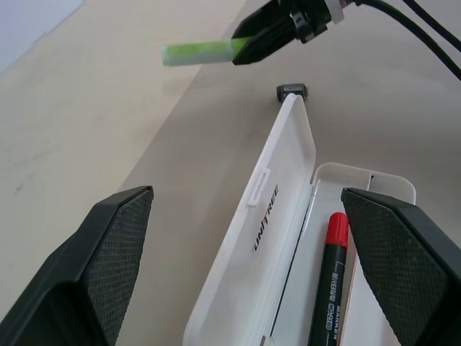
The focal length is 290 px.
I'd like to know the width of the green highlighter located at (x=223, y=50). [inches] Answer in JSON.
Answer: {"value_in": 0.7}
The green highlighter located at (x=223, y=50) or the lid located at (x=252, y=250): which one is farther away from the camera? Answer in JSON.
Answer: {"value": "green highlighter"}
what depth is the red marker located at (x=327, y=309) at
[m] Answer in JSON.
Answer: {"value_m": 0.191}
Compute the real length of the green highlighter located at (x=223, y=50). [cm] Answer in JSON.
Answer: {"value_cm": 7.6}
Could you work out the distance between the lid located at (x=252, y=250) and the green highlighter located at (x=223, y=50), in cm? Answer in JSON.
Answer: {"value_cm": 18.6}
